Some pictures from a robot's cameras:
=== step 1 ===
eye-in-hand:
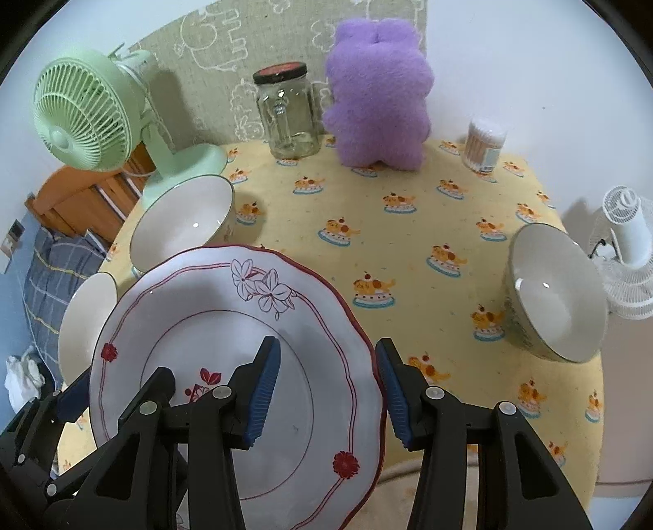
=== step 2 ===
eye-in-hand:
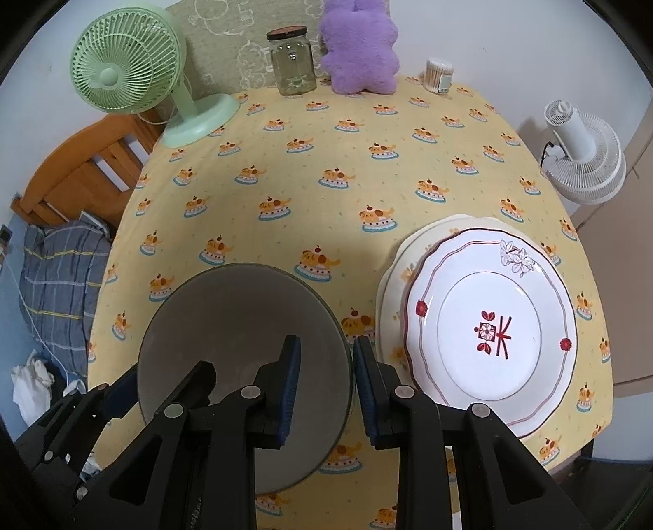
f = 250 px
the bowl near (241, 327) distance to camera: 0.148 m
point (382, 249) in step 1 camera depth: 0.251 m
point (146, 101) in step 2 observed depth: 0.267 m
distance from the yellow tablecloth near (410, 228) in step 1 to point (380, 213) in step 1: 0.039 m
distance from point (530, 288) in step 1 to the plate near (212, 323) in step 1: 0.268 m
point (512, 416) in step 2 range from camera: 0.129 m
